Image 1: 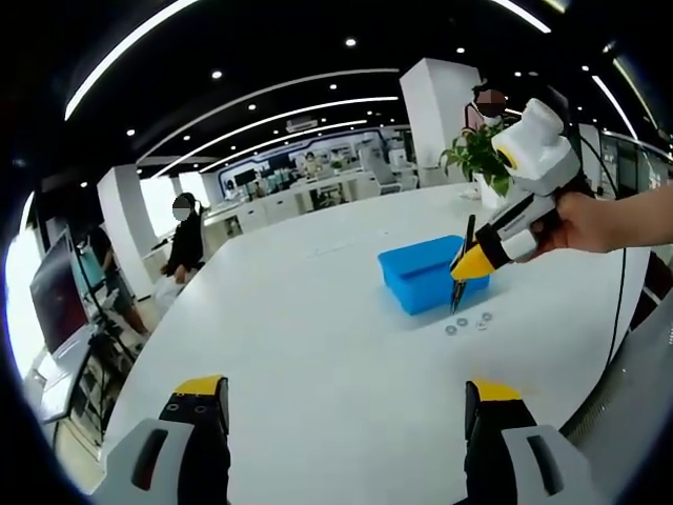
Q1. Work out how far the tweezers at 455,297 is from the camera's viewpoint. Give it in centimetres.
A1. 24

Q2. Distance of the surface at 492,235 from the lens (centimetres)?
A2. 18

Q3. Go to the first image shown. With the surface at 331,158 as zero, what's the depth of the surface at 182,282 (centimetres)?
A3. -352

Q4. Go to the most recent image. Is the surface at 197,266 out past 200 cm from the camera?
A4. No

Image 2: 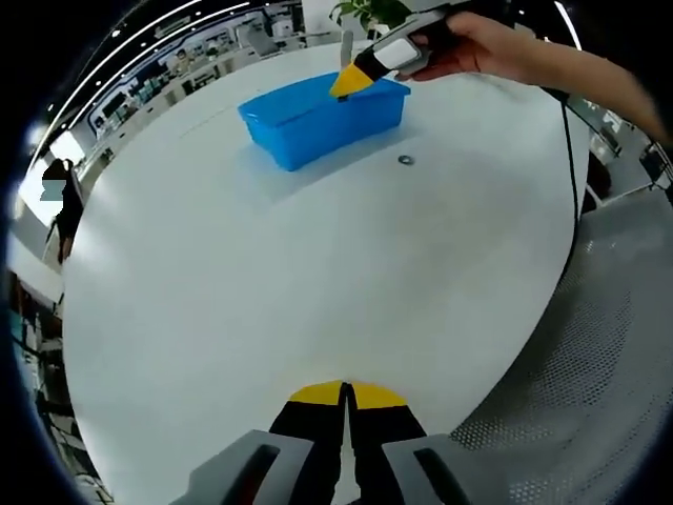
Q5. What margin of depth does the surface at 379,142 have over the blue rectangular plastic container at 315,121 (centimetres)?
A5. 5

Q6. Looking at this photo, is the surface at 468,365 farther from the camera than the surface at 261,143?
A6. No

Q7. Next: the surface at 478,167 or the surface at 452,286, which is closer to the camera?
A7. surface at 452,286

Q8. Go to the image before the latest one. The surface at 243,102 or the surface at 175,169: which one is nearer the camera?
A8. surface at 243,102

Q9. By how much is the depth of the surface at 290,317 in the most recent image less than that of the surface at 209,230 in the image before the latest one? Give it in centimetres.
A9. 275

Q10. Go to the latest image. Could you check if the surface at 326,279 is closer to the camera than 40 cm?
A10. Yes

